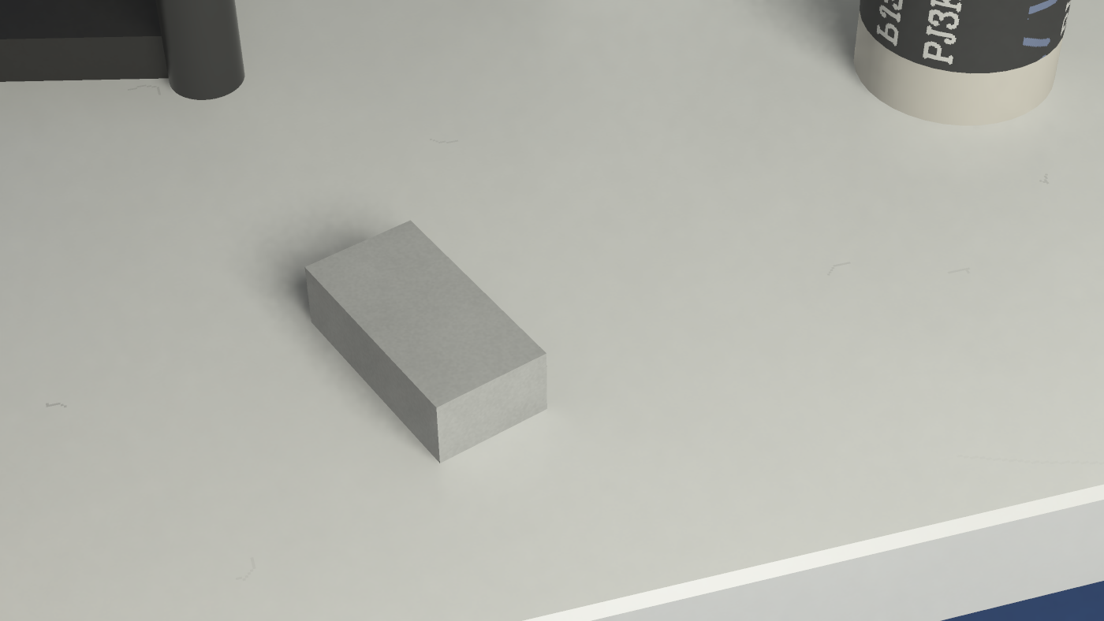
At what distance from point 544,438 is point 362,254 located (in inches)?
2.17

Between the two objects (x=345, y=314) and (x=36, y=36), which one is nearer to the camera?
(x=345, y=314)

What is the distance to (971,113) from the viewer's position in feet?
1.513

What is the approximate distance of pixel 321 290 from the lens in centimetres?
40.2

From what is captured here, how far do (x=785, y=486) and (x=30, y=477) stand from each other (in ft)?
0.477

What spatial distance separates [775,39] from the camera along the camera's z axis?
490 mm

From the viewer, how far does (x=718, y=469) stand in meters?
0.384

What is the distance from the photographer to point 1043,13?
447 mm

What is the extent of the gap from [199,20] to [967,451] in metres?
0.201

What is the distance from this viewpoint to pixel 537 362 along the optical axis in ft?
1.265

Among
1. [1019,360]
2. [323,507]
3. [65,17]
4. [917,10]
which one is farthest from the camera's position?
[65,17]

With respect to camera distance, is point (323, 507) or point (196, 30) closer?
point (323, 507)

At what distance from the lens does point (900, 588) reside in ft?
1.249

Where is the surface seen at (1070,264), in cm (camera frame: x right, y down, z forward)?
(11.2, -1.0, 42.8)

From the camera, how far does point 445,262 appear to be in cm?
40.6

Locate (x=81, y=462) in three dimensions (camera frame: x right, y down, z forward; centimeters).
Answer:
(-9.1, 3.0, 38.6)

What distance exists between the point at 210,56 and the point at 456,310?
110mm

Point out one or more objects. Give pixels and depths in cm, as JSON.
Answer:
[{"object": "block", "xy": [427, 340], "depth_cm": 38.9}]
